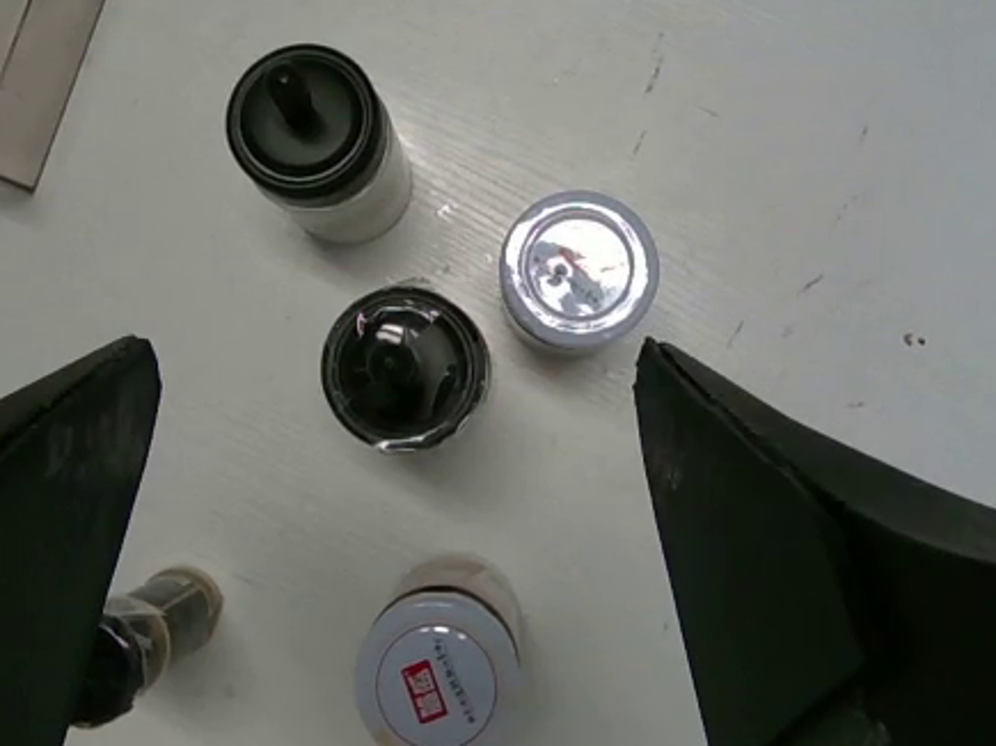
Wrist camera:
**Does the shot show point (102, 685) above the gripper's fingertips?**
no

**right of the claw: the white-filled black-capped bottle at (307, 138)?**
no

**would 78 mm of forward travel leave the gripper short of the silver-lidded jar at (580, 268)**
yes

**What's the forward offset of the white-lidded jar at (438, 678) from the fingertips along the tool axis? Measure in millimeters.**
6 mm

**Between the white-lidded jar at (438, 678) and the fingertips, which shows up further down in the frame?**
the white-lidded jar at (438, 678)

